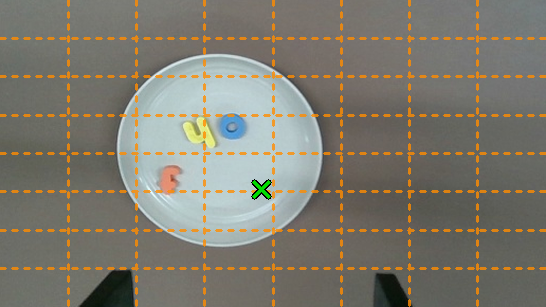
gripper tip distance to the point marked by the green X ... 268 mm
